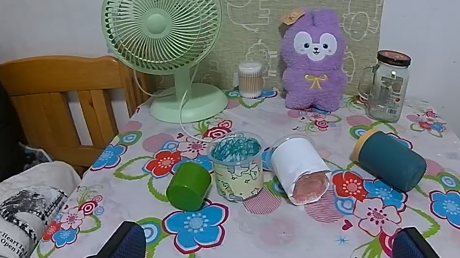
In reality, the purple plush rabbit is 12 centimeters wide.
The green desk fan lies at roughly 43 centimeters from the camera.
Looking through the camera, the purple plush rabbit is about 60 centimeters away.
